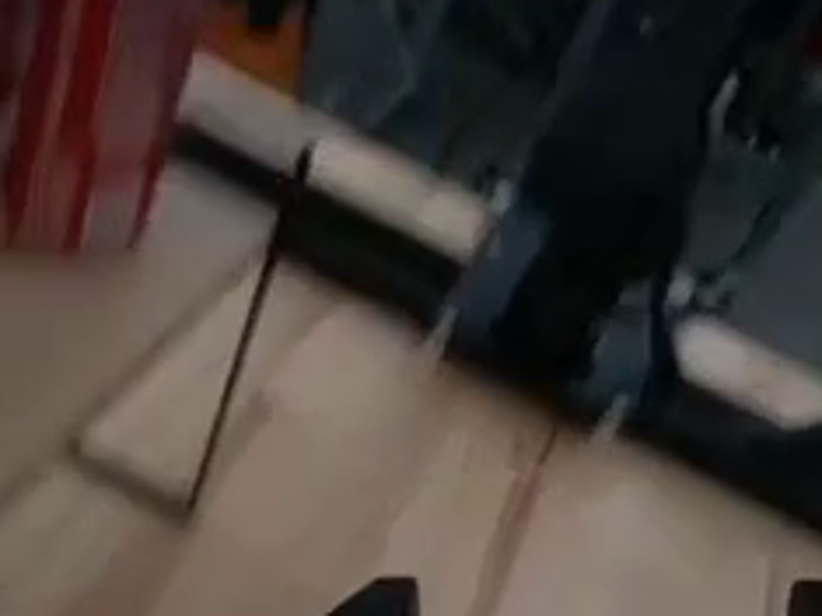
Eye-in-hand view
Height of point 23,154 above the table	18 cm
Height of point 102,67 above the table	21 cm
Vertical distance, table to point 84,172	18 cm
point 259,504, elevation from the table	0 cm
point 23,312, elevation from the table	15 cm
